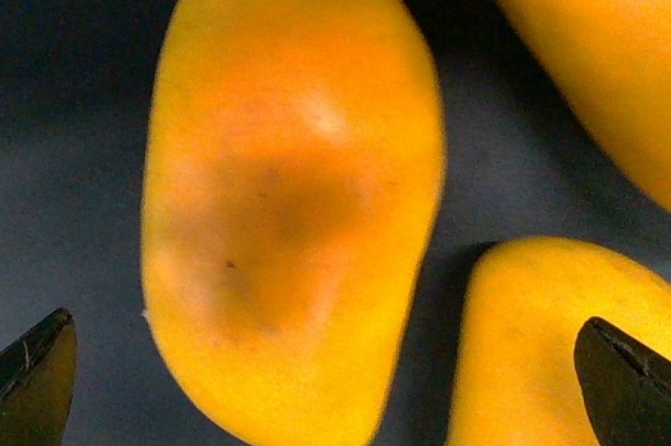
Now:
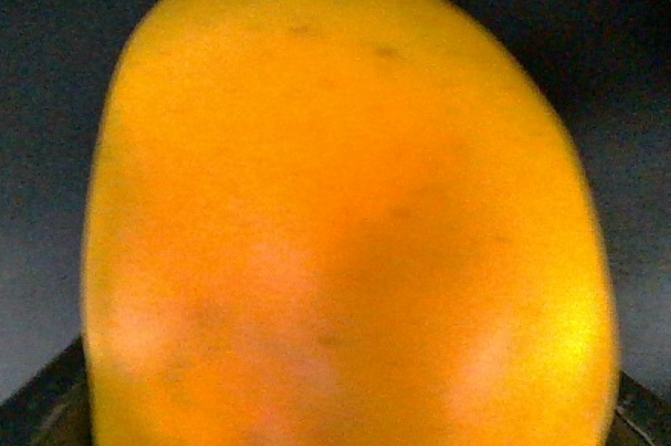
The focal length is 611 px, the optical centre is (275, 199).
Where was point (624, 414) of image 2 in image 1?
on the gripper
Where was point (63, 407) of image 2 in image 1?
on the gripper
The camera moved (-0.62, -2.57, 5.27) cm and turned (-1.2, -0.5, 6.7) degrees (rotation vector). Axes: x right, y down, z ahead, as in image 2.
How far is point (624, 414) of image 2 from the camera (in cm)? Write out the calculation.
Same point in image 1: it moves with the camera, so can't triangulate
Estimated depth: about 7.5 cm
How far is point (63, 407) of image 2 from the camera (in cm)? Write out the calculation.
Same point in image 1: it moves with the camera, so can't triangulate
Estimated depth: about 7.3 cm
